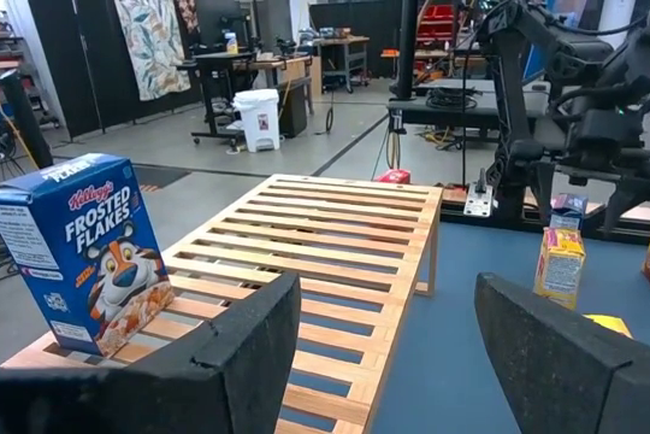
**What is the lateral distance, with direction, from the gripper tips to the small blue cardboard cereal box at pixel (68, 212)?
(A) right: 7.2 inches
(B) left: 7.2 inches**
B

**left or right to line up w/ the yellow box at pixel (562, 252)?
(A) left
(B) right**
B

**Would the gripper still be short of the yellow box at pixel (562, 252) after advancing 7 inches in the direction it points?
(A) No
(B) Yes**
B

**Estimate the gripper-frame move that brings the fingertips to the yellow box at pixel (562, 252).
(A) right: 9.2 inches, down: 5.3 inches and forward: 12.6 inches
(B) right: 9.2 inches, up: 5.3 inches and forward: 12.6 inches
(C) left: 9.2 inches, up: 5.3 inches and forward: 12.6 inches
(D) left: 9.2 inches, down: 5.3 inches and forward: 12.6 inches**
A

